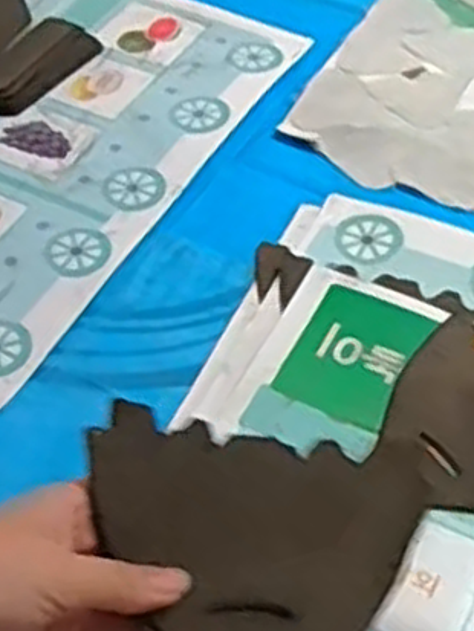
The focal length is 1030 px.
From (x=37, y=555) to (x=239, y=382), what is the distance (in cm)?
21.4

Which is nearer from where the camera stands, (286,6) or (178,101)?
(178,101)

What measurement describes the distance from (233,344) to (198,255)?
0.236 feet

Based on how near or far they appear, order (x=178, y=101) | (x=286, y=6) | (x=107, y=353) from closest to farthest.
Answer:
(x=107, y=353) → (x=178, y=101) → (x=286, y=6)

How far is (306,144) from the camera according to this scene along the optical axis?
698mm

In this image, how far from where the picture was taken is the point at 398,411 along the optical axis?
0.55 m

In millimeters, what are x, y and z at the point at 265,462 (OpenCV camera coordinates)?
(11, 59, 412)

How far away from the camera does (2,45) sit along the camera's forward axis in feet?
2.44

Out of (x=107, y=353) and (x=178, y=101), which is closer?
(x=107, y=353)

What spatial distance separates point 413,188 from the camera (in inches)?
26.65

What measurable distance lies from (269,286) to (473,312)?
0.379ft

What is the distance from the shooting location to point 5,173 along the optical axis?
0.67 meters

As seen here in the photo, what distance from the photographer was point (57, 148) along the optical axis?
68.5 cm

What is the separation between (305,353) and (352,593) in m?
0.20

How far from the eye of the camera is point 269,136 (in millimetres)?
699

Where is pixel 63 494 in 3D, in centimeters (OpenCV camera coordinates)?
(-6.5, 6.7, 38.1)

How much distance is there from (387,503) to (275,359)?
176 mm

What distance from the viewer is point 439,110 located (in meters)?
0.72

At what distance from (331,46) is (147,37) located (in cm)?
13.1

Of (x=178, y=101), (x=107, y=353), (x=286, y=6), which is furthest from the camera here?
(x=286, y=6)

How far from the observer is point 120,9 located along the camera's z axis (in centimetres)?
78.7

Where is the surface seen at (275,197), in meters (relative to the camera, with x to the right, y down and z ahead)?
(0.024, -0.073, 0.664)
